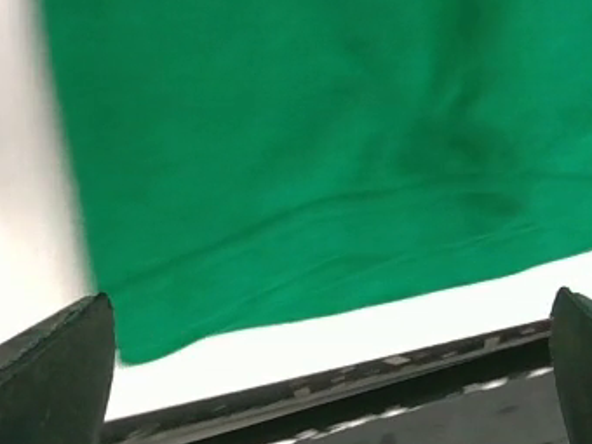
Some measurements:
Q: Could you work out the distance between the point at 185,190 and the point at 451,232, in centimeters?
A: ~9.0 cm
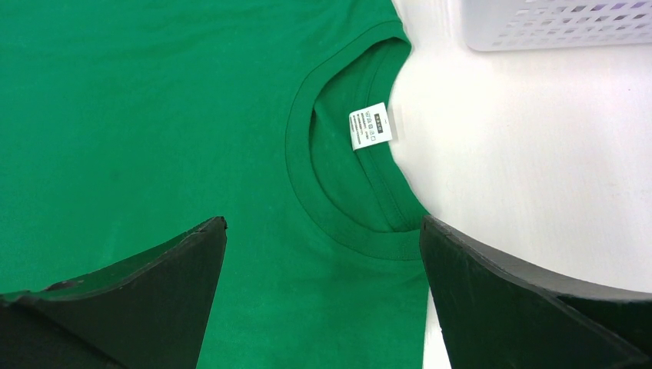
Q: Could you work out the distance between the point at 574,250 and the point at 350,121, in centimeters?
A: ~18.1 cm
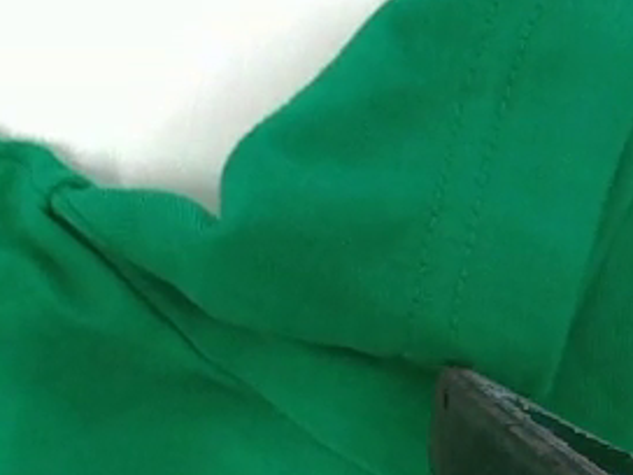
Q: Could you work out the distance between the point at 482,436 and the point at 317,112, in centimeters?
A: ~5.9 cm
